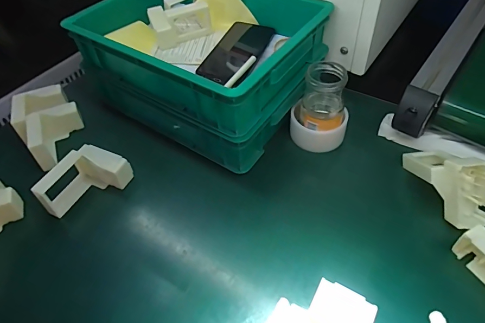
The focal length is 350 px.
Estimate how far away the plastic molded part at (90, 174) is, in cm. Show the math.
Endpoints: (36, 197), (124, 157)
Actual size ≈ 13.1 cm
Size in pixels = √((124 − 36)² + (197 − 157)²) = 97 px
Distance from the camera = focal length × actual size / size in pixels = 350 × 13.1 / 97 = 47.3 cm
